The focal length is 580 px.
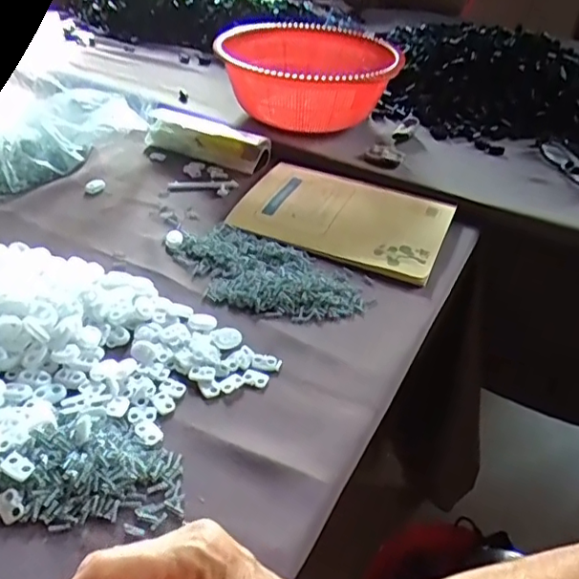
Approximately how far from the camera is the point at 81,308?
1.477ft

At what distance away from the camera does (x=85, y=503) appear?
33.5 cm

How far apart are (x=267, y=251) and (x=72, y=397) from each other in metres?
0.23

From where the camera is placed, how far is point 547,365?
2.132 ft

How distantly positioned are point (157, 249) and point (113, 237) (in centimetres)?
4.7

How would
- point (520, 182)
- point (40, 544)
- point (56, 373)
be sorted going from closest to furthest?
point (40, 544) → point (56, 373) → point (520, 182)

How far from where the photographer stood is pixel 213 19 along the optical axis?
1036 millimetres

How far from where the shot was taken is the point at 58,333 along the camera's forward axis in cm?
42.5

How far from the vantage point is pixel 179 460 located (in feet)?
1.20

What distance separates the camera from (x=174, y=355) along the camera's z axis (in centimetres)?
43.5

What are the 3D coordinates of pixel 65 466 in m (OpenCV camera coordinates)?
(-0.133, 0.105, 0.347)

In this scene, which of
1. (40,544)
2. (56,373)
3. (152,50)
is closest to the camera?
(40,544)

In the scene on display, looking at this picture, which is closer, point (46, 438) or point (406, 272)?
point (46, 438)

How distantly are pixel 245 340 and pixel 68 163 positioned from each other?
35.0 cm

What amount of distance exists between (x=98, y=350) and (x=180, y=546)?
0.772ft

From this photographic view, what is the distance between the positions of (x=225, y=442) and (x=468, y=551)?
0.68 metres

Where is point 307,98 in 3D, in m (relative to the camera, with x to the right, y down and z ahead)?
(0.021, -0.223, 0.682)

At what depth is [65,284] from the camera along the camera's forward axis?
46.8 centimetres

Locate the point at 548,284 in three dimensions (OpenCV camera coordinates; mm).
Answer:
(260, -5, 585)

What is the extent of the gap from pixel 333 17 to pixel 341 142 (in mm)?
426

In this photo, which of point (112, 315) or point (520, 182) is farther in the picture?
point (520, 182)

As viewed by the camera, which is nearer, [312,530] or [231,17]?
[312,530]

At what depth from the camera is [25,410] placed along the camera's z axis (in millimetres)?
378
